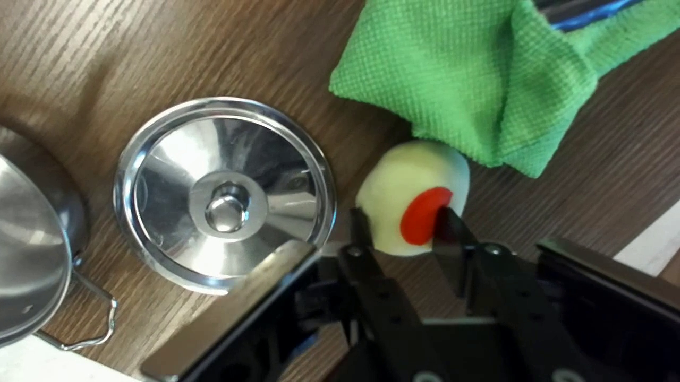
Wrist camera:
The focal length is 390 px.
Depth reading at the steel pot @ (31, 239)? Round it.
19 cm.
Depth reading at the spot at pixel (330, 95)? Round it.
17 cm.
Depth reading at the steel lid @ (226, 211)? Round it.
18 cm.
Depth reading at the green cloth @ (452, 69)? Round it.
14 cm.
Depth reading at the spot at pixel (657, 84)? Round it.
19 cm.
